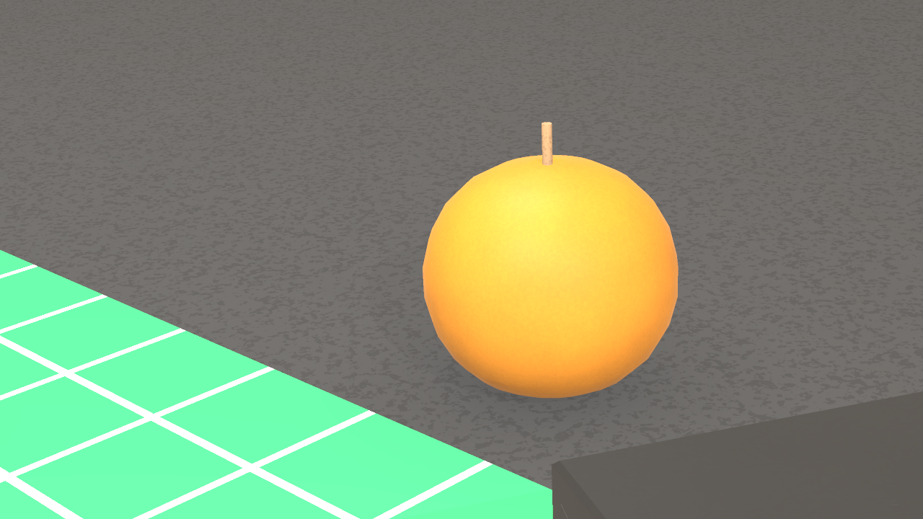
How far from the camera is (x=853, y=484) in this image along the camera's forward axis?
0.608 ft

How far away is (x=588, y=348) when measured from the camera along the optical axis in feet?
1.172

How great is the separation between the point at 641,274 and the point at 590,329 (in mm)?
18

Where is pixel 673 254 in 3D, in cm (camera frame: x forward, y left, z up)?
(37.2, -5.1, 0.1)

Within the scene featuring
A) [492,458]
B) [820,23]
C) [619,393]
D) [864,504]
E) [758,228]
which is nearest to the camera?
[864,504]

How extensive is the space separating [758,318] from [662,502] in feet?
0.821

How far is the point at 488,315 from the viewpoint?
1.172 feet

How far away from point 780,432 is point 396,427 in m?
0.184

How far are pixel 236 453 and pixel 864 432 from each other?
7.78 inches

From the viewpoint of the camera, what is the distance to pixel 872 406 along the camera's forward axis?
204 mm

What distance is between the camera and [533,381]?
36.4cm

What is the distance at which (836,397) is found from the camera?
1.241ft

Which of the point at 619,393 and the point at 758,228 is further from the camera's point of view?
the point at 758,228

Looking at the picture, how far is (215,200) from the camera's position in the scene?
544 mm

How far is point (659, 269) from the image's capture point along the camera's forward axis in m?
0.364

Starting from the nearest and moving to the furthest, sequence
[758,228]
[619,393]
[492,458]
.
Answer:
[492,458], [619,393], [758,228]

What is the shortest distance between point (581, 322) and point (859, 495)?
0.173 m

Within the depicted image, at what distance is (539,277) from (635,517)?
17.3cm

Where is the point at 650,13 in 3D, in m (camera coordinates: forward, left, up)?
(0.808, -0.100, 0.130)

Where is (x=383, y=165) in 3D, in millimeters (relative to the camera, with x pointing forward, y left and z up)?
(575, 29, 35)

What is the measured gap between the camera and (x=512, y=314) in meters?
0.355

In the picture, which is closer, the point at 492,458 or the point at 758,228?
the point at 492,458

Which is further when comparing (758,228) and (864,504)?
(758,228)
